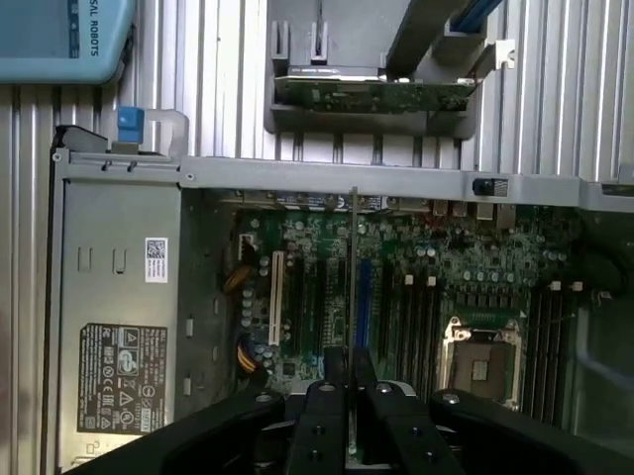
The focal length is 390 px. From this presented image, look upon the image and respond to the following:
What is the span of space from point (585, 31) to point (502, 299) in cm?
27.9

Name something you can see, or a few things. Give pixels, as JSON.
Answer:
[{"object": "ram", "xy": [354, 268]}]

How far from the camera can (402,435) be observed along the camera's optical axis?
81mm

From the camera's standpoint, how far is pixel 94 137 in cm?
24.3

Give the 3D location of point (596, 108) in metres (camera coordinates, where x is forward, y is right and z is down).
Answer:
(0.383, 0.279, -0.133)

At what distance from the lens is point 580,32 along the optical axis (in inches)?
15.03

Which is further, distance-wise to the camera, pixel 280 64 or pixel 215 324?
pixel 280 64

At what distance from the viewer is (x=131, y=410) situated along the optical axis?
0.728 ft

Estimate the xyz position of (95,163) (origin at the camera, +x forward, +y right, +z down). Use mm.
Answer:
(216, -123, -44)

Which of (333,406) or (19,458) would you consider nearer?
(333,406)

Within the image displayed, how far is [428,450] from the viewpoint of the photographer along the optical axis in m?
0.08

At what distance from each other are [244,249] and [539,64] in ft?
1.12

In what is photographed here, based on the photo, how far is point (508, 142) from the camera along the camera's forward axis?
0.38 meters

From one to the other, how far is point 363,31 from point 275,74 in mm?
94

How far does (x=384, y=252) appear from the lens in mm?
367

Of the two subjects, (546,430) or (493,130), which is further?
(493,130)

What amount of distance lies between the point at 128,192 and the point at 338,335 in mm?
228

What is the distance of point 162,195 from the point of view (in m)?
0.22
